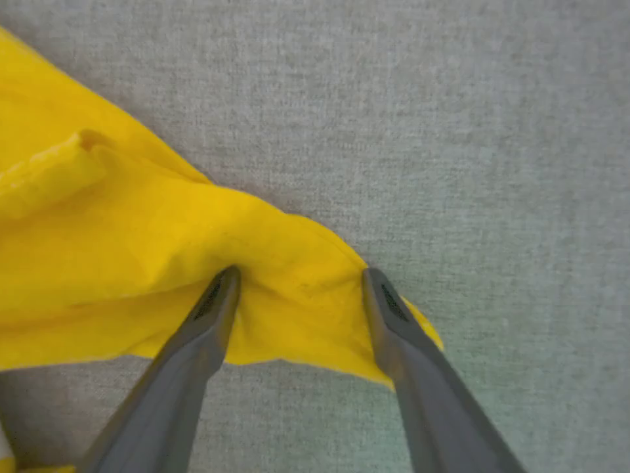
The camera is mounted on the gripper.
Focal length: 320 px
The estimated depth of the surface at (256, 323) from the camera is 9.9 cm.
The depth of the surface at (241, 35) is 9.5 cm.
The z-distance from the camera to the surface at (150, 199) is 9.1 cm.
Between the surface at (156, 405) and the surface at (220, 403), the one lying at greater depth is the surface at (220, 403).
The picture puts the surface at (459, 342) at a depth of 9.5 cm.
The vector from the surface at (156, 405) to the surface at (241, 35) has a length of 9.7 cm.
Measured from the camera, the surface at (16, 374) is 10.1 cm away.
